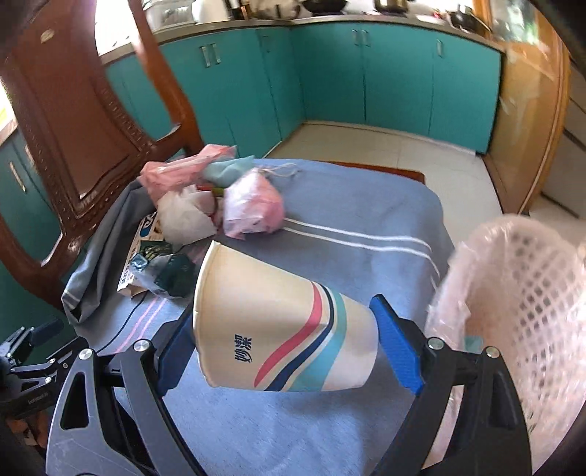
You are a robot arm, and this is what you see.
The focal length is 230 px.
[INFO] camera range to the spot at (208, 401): 137 millimeters
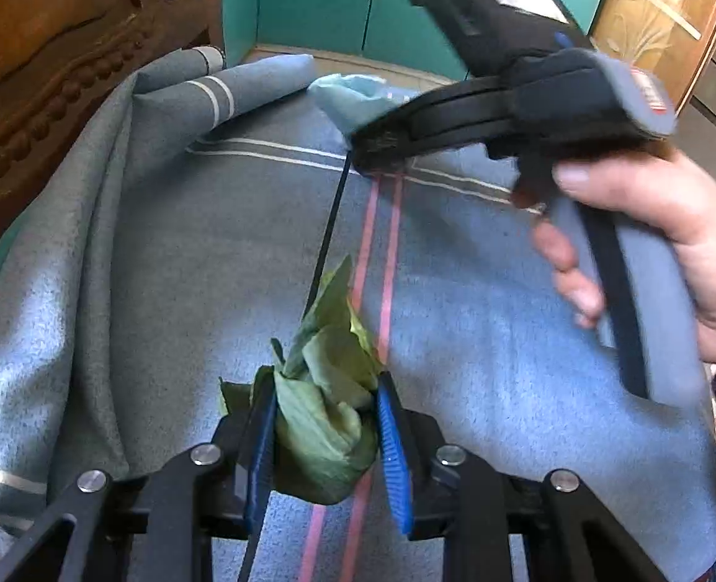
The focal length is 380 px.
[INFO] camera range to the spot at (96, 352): 107 millimeters
